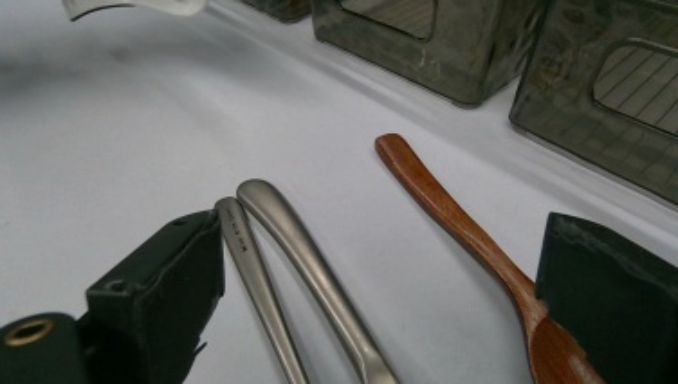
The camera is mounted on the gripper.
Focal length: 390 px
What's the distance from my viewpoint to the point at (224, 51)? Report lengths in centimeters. 30.6
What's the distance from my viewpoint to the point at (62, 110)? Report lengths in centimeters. 26.3
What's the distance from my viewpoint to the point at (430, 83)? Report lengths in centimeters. 24.3
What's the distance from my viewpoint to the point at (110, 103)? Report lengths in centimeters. 26.5
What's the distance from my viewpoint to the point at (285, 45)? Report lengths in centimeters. 30.5
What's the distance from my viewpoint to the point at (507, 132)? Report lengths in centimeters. 21.7
